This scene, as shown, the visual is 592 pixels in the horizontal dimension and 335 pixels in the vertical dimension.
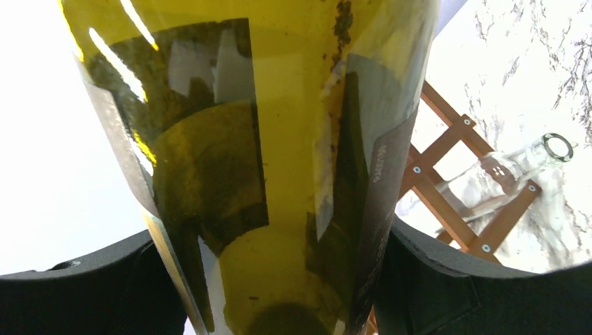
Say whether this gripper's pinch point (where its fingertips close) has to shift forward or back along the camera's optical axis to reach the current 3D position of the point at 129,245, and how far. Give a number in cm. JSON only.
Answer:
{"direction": "back", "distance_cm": 5.9}

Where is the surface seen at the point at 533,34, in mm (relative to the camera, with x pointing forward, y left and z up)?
(394, -309, 180)

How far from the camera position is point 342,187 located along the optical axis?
0.199ft

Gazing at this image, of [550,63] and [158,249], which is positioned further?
[550,63]

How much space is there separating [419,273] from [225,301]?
1.98 inches

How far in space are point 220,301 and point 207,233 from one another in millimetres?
20

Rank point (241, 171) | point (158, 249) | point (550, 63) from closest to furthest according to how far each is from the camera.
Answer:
point (241, 171) < point (158, 249) < point (550, 63)

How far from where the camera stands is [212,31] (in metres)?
0.045

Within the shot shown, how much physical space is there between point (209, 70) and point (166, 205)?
0.030m

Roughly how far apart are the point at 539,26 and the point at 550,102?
0.113 metres

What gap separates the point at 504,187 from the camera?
33.8cm

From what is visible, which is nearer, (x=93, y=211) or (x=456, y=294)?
(x=456, y=294)

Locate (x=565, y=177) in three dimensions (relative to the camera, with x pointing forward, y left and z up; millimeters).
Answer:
(320, -285, -7)

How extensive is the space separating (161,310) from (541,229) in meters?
0.402

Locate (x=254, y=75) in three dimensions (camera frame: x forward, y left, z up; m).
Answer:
(0.048, 0.007, 0.015)

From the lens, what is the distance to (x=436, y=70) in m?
0.639

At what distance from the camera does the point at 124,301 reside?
0.073m

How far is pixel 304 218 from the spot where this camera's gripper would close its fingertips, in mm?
89

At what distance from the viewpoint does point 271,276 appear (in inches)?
2.65

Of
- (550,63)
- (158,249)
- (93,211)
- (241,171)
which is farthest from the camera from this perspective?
(93,211)

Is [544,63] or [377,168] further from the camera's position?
[544,63]

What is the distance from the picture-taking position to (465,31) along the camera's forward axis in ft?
1.807

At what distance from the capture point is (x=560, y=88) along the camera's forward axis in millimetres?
342

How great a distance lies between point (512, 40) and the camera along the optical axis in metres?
0.429

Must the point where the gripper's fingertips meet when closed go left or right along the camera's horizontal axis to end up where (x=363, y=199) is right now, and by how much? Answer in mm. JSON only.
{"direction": "right", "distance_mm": 21}

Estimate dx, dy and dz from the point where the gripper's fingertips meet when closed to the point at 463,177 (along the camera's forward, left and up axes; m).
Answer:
(0.229, -0.215, 0.011)

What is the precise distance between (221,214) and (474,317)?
53 millimetres
